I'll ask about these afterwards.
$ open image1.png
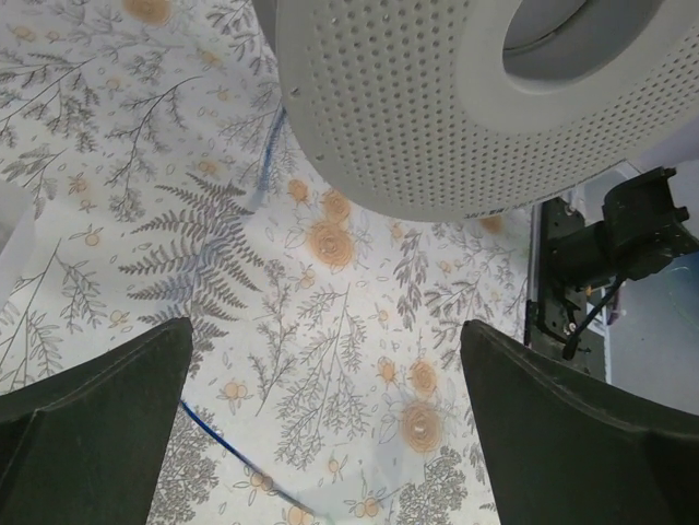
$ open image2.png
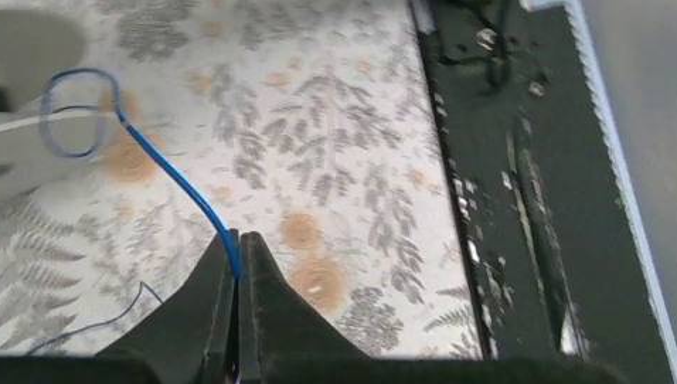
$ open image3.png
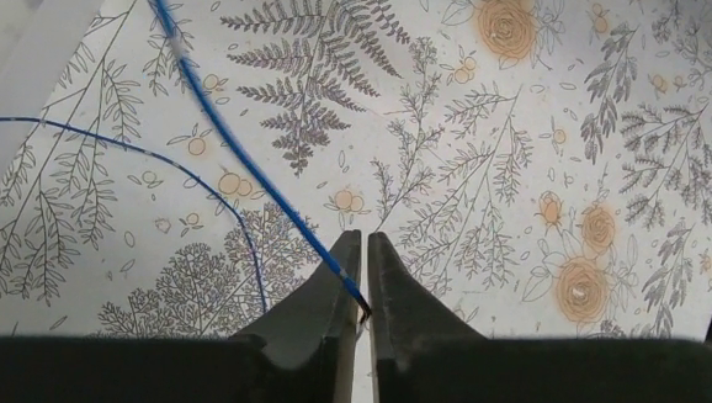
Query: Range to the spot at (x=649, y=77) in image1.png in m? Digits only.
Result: 0.176
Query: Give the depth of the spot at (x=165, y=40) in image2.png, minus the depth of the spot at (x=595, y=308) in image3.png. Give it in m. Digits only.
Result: 0.140
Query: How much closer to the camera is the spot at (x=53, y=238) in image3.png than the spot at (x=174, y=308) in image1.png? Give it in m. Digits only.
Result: 0.082
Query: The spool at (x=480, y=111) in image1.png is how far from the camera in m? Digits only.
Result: 0.165
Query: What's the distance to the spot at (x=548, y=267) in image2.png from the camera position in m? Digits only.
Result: 0.476
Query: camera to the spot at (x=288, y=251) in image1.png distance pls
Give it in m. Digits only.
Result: 0.390
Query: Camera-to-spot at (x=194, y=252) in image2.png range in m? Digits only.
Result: 0.449
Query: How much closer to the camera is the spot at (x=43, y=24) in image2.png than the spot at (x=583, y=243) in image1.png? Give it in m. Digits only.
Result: 0.208
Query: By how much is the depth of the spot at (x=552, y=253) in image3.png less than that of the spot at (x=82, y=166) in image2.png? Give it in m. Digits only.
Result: 0.123
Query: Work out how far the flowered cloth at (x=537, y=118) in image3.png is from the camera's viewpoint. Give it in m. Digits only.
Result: 0.329
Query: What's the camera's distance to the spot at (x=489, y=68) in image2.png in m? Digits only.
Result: 0.495
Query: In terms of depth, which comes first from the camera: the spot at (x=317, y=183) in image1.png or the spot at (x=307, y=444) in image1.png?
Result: spot at (x=307, y=444) in image1.png
